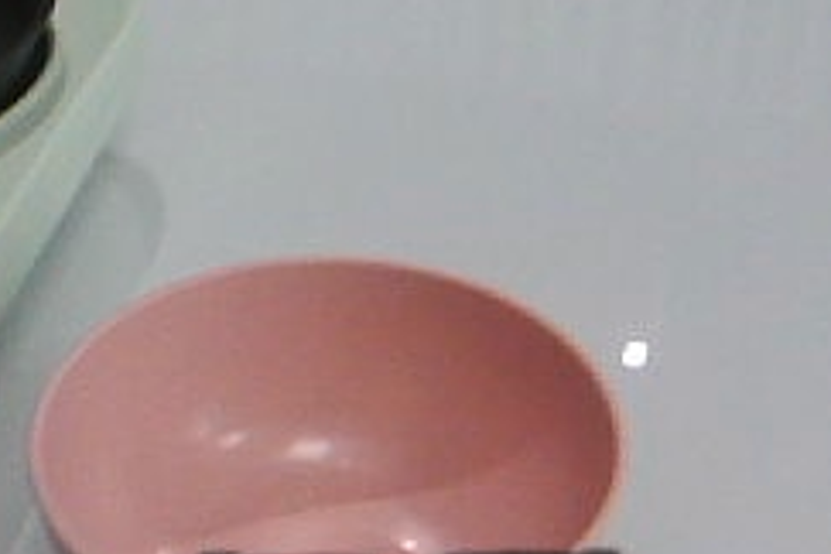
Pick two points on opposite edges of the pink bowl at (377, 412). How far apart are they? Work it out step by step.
True span: about 13.2 cm
Edges: (36, 478), (618, 423)
Apparent span = sqrt((618 - 36)^2 + (478 - 423)^2) = 585 px
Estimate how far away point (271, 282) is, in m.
0.442
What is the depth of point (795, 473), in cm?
46.3
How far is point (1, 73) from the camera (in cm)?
48.4
